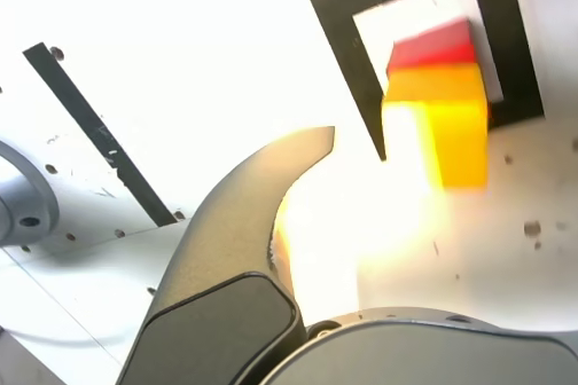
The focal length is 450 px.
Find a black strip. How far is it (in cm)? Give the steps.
Pixel: (45, 64)
Edge pixels: (32, 47), (168, 224)
Span in the image = sqrt((168 - 32)**2 + (224 - 47)**2) = 223 px
True span ~ 14.9 cm
Depth = focal length * true span / span in the image = 450 * 14.9 / 223 = 30.1 cm
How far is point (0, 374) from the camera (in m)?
2.223
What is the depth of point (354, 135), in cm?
27.4
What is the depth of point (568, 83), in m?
0.234
